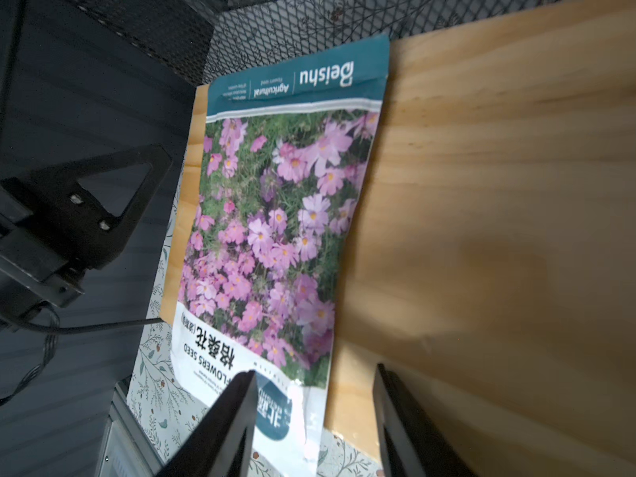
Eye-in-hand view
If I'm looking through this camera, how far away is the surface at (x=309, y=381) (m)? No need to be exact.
~0.10 m
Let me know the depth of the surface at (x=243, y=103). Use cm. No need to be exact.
~13 cm
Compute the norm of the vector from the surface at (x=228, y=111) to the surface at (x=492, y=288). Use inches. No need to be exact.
~6 in
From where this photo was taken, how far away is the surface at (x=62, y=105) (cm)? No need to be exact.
~37 cm
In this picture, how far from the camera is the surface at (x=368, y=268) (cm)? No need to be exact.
~10 cm
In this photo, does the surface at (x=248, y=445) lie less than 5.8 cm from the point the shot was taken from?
No
